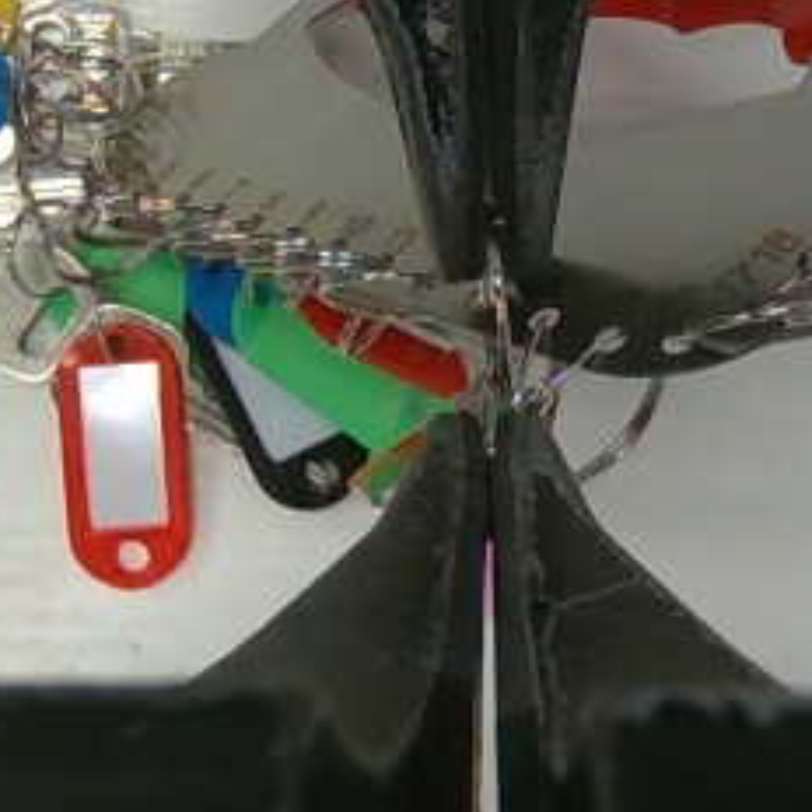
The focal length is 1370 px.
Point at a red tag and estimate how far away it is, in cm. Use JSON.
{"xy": [127, 446], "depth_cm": 24.7}
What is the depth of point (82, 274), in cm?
24.6
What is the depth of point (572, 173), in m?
0.173
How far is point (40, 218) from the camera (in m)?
0.247
